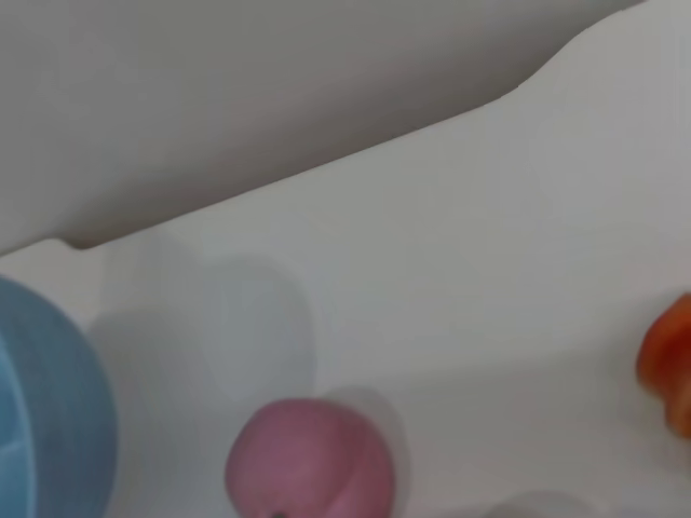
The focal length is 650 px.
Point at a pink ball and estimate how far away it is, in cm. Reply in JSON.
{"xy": [308, 459], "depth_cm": 23.0}
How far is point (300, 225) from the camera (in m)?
0.351
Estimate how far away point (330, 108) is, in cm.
36.0
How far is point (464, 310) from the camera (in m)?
0.273
